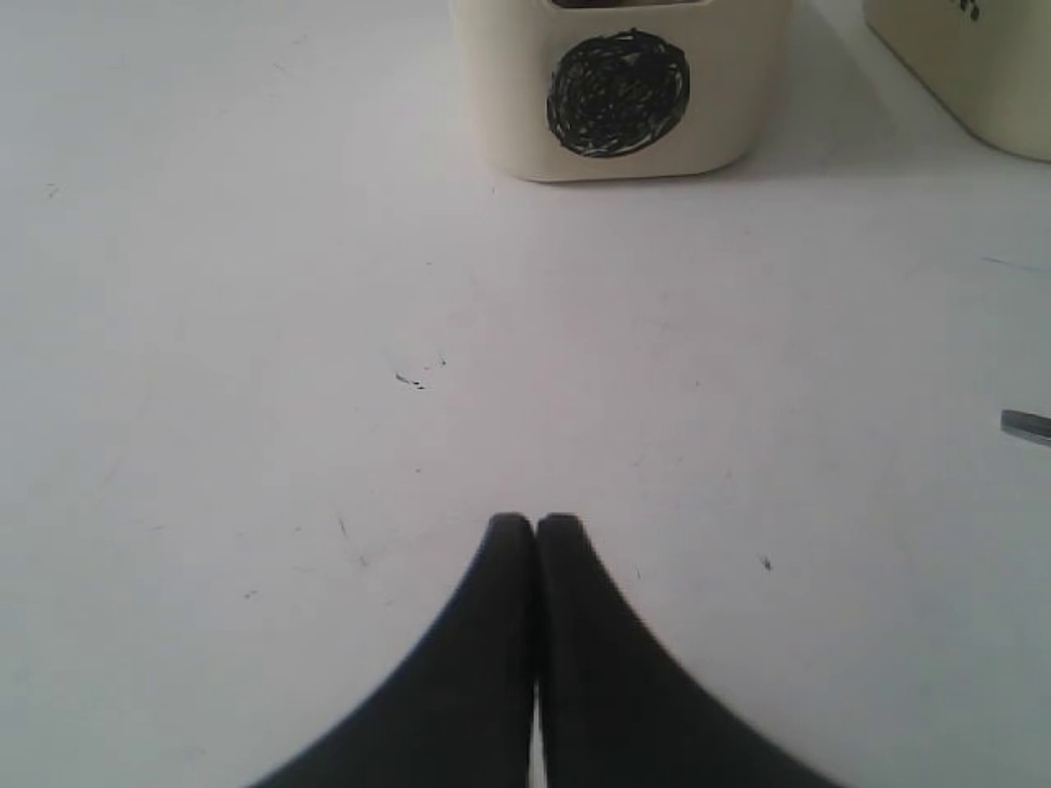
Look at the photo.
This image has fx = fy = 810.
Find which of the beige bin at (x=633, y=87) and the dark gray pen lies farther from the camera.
beige bin
